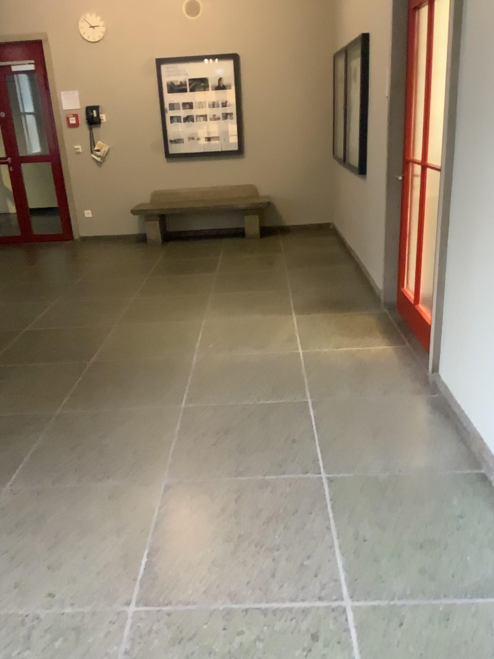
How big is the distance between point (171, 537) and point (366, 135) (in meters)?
3.59

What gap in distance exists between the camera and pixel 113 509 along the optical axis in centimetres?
235

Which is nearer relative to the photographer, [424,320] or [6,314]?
[424,320]

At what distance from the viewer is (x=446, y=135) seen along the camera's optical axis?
8.84 feet

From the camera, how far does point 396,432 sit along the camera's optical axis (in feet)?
9.07

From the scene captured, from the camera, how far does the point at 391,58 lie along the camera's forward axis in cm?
395

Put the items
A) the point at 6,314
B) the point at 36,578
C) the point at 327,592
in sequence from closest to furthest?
the point at 327,592 < the point at 36,578 < the point at 6,314

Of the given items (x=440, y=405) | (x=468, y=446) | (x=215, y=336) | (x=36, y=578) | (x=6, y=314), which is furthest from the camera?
(x=6, y=314)

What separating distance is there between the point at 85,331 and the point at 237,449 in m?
2.03

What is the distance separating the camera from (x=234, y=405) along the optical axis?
3131mm

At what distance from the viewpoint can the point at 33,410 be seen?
3188 mm

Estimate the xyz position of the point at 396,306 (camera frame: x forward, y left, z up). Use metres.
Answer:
(3.98, -1.02, 0.16)

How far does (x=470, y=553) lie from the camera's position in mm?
2012

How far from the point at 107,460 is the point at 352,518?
115cm

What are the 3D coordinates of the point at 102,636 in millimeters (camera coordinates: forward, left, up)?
(1782, 440, -935)

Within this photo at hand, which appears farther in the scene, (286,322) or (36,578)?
(286,322)

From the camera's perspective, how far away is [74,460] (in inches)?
107

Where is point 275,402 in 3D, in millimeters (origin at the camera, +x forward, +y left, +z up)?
(3129, -154, -394)

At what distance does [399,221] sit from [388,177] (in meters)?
0.41

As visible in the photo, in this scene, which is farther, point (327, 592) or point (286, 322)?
point (286, 322)

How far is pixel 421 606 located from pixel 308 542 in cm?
44

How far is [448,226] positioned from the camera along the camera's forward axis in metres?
2.79

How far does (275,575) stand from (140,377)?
5.88 ft
